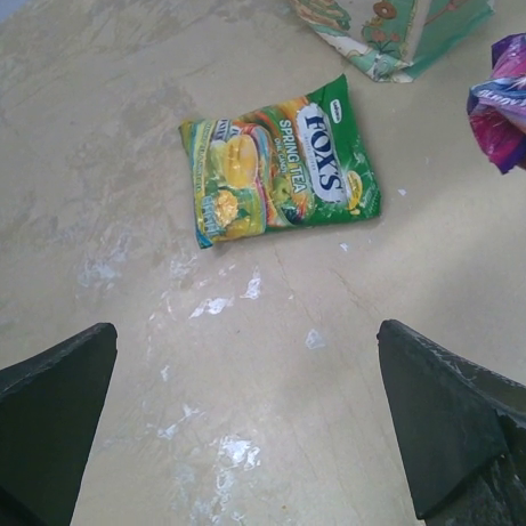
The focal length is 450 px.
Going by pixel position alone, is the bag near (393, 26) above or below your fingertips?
In the photo, the bag near (393, 26) is above the fingertips.
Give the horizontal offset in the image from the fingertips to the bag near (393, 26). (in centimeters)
That's 10.9cm to the right.
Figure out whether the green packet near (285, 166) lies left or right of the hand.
Hmm, right.
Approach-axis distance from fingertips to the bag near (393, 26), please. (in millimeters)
295mm or so.
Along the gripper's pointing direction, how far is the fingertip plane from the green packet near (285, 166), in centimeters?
Approximately 23.6cm.
